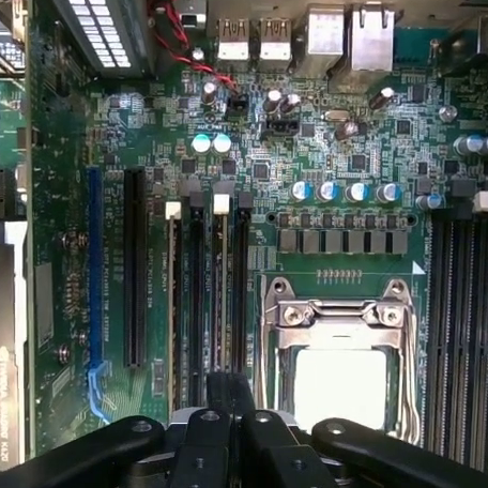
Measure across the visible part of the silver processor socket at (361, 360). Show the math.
Physical span ≈ 6.6 cm
Edges: (275, 359), (414, 361)
Apparent span = sqrt((414 - 275)^2 + (361 - 359)^2) = 139 px
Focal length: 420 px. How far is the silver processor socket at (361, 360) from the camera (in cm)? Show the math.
Distance from the camera = focal length * physical span / apparent span = 420 * 6.6 / 139 = 19.9 cm
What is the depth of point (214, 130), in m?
0.194
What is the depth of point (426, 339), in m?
0.200
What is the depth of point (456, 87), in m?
0.195
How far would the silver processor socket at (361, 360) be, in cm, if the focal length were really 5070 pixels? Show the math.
Distance from the camera = focal length * physical span / apparent span = 5070 * 6.6 / 139 = 240.7 cm
